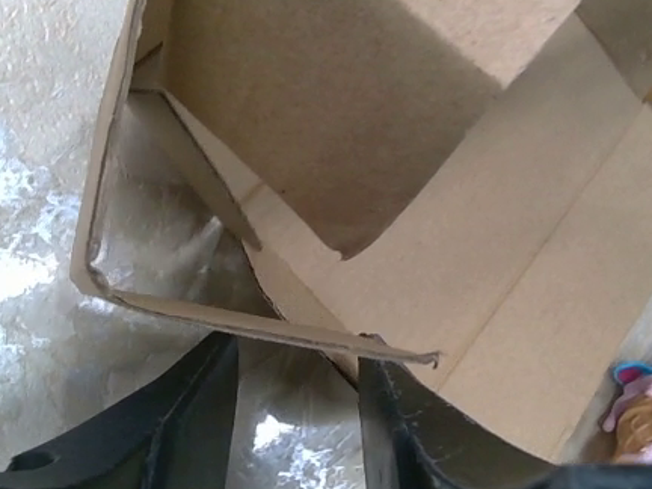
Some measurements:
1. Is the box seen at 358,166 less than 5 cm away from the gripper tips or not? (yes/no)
no
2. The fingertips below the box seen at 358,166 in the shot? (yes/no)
yes
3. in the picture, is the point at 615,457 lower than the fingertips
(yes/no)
yes
